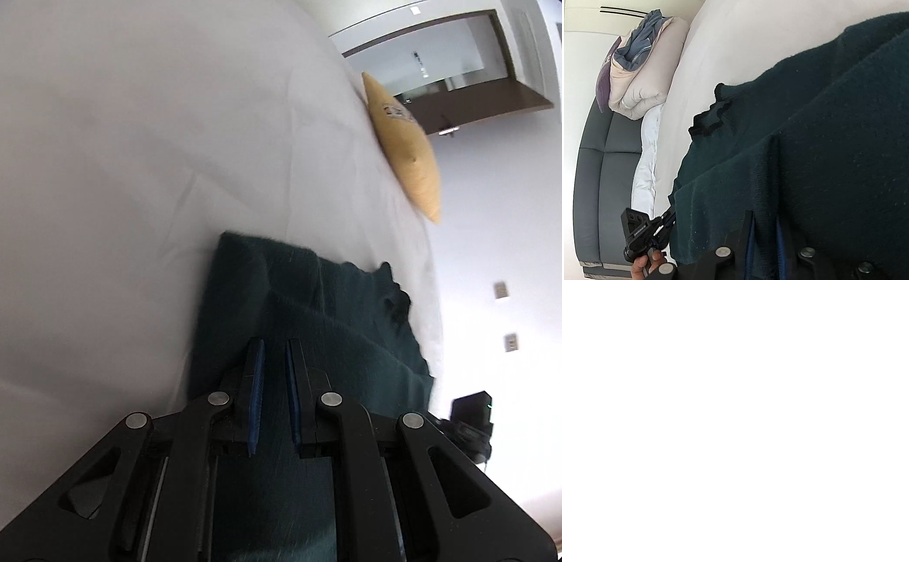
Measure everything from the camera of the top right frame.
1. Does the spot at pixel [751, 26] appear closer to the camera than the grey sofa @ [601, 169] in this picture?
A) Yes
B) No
A) Yes
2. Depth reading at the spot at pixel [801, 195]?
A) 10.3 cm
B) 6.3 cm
A) 10.3 cm
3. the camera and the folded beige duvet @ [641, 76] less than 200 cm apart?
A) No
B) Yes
B) Yes
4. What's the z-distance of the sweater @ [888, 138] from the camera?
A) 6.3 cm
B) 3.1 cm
A) 6.3 cm
